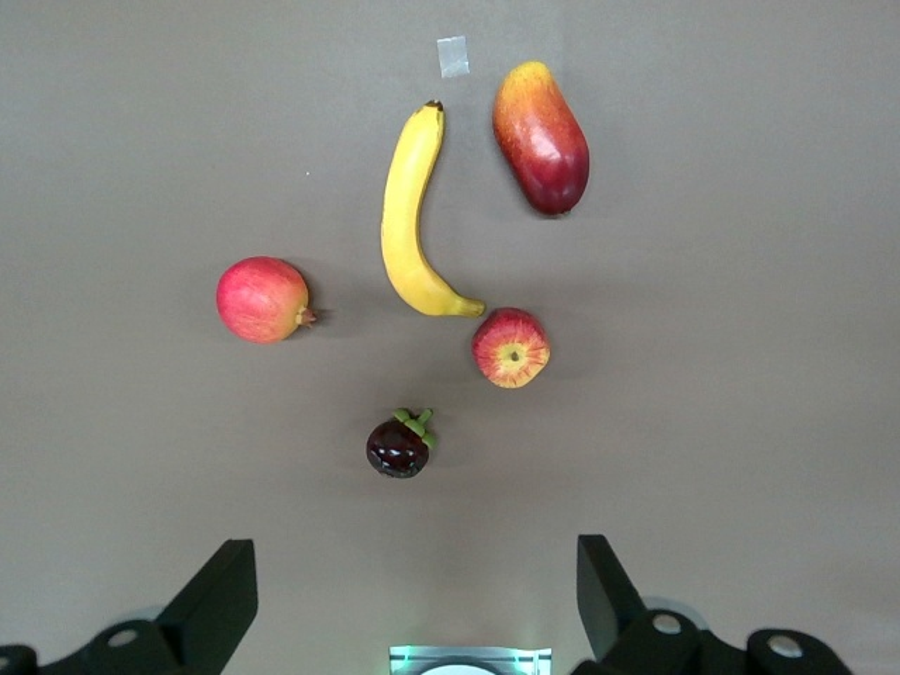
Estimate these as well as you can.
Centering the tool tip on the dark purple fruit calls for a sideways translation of 4.3 cm left.
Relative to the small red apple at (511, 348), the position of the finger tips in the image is lower.
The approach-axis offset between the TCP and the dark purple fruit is 35.1 cm.
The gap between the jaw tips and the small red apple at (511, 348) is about 32.1 cm.
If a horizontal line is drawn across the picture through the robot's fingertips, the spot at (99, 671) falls below it.
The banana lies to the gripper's left.
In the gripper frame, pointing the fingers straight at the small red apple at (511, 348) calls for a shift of 5.9 cm right and 3.1 cm up.
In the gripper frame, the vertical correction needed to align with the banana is 8.8 cm up.
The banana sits 48.8 cm from the camera.
